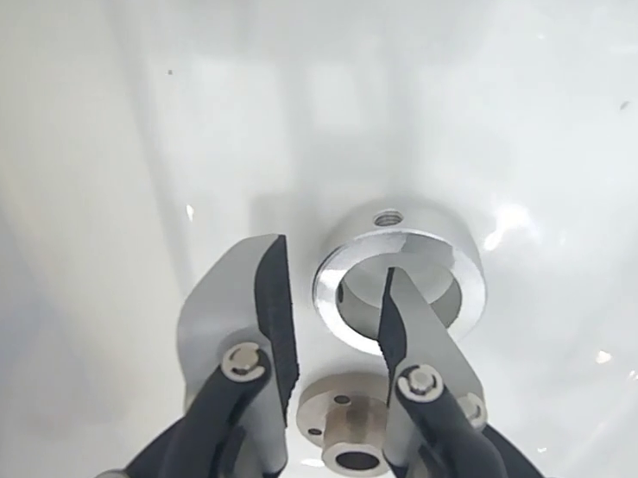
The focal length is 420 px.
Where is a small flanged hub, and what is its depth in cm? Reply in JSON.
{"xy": [344, 424], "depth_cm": 16.3}
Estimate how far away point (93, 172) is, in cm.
12.4
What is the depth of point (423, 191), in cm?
11.6
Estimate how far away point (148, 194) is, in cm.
12.7
